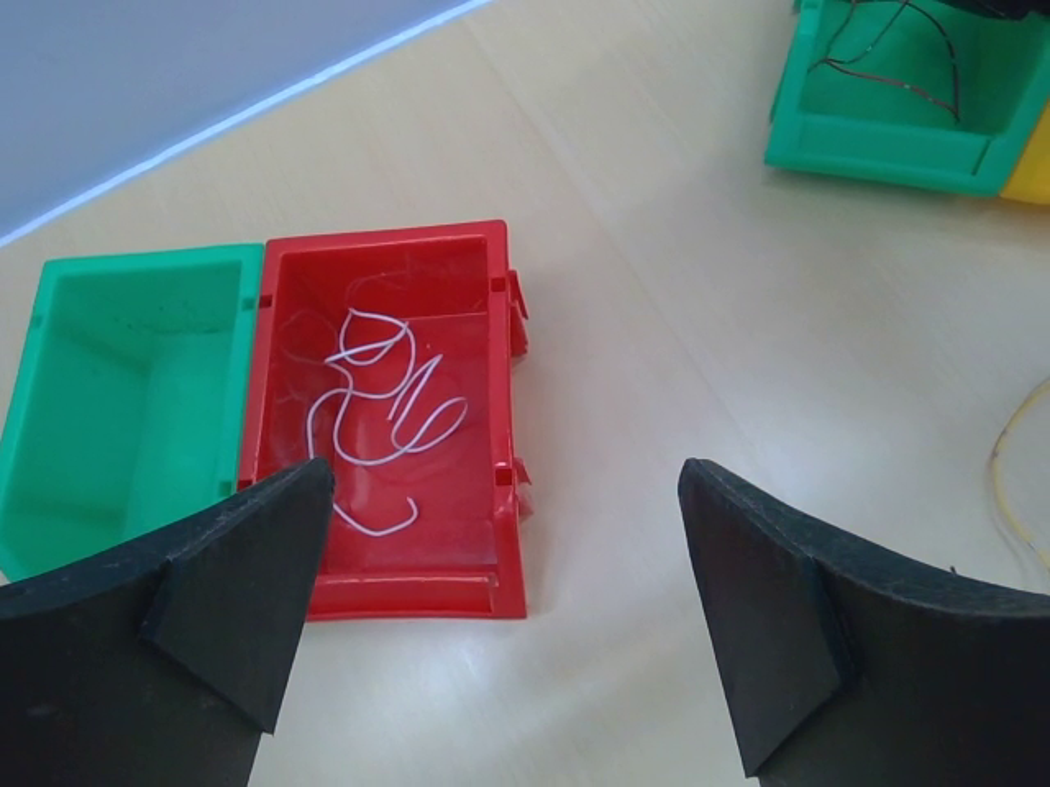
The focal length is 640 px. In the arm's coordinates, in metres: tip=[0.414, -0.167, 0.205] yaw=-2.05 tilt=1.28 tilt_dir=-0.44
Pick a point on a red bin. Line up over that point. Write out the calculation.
Red bin: at (476, 582)
Spot straight below the gripper: (566, 574)
Offset right in the image ≈ -0.036 m
Offset up in the image ≈ -0.009 m
Image right, in the arm's axes = (cos(yaw), sin(yaw)) = (cos(-2.05), sin(-2.05)) = (-0.461, -0.887)
Image up, in the arm's axes = (-sin(yaw), cos(yaw)) = (0.887, -0.461)
Move = offset right × image right + offset up × image up = -0.036 × (-0.461, -0.887) + (-0.009) × (0.887, -0.461) = (0.009, 0.036) m
Goal = tip + move = (0.414, -0.167) + (0.009, 0.036) = (0.423, -0.131) m
Length of the move = √(0.009² + 0.036²) = 0.037 m
Lined up to begin with (within 0.02 m)? 0.037 ≥ 0.02, so no
